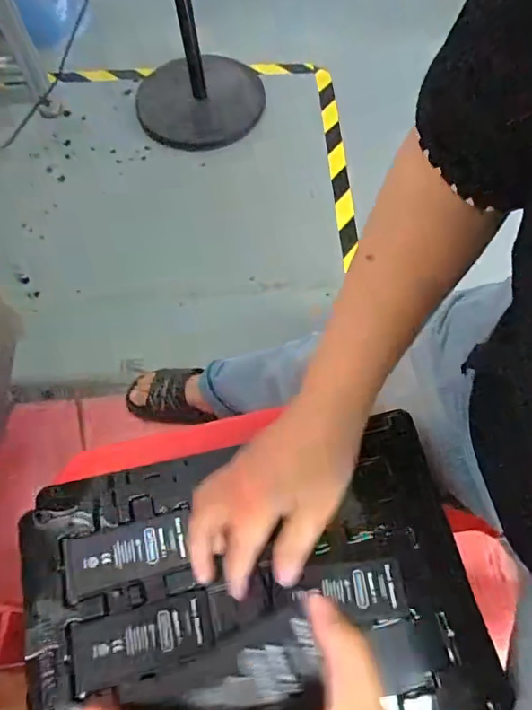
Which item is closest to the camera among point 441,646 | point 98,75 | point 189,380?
point 441,646

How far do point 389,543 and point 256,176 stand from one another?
1107mm

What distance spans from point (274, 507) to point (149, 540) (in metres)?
0.153

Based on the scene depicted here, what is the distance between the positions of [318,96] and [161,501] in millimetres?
1300

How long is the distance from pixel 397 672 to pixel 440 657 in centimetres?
3.4

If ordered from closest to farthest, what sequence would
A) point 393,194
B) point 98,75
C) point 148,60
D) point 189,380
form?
point 393,194 < point 189,380 < point 98,75 < point 148,60

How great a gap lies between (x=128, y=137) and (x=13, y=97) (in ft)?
1.099

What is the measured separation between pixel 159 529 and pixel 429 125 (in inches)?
13.94

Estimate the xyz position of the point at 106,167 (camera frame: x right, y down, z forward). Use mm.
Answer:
(-398, -472, 1310)

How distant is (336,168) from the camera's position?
128.6 centimetres

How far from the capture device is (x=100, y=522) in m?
0.427

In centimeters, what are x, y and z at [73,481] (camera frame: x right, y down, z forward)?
(-16.5, 11.0, 45.6)

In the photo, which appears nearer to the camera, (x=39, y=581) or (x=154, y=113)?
(x=39, y=581)

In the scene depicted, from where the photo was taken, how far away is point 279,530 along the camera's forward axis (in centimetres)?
32.3

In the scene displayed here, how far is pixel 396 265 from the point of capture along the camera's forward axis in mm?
322

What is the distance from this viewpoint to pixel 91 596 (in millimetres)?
405

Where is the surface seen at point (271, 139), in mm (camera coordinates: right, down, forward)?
(18, -565, 1342)

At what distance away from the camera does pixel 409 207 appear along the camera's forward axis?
31.5cm

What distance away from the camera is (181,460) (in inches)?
18.15

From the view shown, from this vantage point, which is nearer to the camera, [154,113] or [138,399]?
[138,399]

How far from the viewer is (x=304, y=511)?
31.7 cm

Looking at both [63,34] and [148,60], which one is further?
[148,60]

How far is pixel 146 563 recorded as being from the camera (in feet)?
1.352
